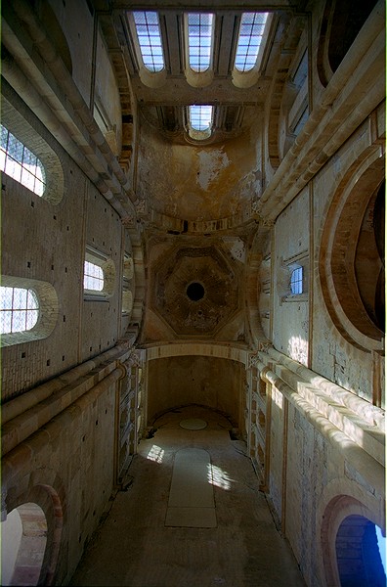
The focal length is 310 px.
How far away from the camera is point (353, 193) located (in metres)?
5.12

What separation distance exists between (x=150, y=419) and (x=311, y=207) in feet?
35.1

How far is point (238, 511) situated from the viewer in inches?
307

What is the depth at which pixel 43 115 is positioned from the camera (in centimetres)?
450

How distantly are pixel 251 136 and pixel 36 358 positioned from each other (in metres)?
10.2

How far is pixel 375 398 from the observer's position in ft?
13.1

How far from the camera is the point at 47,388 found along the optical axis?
15.5ft

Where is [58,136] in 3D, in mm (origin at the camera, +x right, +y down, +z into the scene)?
(-2177, -2523, 5020)

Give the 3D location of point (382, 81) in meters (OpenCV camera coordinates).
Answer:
(2.33, -2.61, 3.84)

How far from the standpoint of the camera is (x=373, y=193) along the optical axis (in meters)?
5.08

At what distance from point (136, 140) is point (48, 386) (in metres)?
8.25

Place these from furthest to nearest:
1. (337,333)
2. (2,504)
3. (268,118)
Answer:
(268,118), (337,333), (2,504)

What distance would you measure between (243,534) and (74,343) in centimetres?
566

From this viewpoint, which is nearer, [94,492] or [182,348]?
[94,492]

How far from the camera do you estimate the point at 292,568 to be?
5.88 metres

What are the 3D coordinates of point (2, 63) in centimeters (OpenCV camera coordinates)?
(-215, -259, 351)

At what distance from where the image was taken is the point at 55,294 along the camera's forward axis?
17.2ft

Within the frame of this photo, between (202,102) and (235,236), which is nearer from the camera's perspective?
(202,102)

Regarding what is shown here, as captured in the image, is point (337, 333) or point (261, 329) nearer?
point (337, 333)

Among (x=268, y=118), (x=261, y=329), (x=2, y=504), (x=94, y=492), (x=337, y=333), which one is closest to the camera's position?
(x=2, y=504)

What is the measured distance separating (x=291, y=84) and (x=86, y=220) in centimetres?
671

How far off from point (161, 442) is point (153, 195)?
909 cm

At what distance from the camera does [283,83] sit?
344 inches
